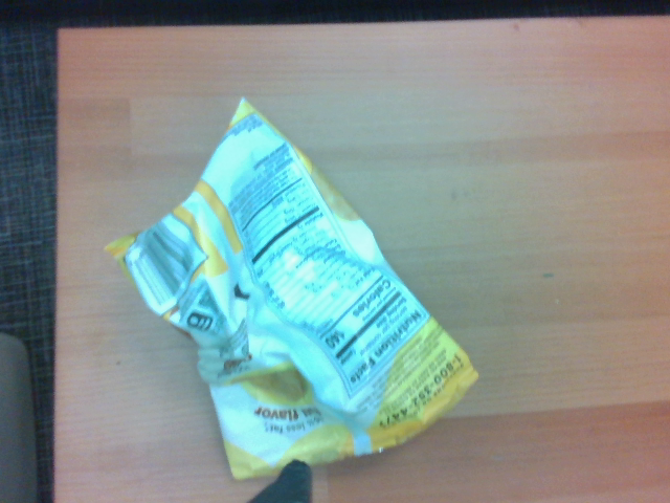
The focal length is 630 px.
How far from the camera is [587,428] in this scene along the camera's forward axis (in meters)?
0.35

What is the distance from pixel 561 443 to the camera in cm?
35.2

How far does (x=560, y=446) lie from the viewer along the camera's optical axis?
0.35 meters

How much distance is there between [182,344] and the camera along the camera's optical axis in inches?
13.42

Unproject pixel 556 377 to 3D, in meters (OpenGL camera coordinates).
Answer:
(0.123, -0.074, -0.357)

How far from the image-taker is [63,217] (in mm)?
343

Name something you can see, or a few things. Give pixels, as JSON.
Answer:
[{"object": "chip bag", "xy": [304, 314]}]

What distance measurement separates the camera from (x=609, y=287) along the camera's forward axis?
37.0 cm

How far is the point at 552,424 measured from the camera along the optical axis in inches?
13.89

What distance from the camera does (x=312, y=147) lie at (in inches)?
14.40
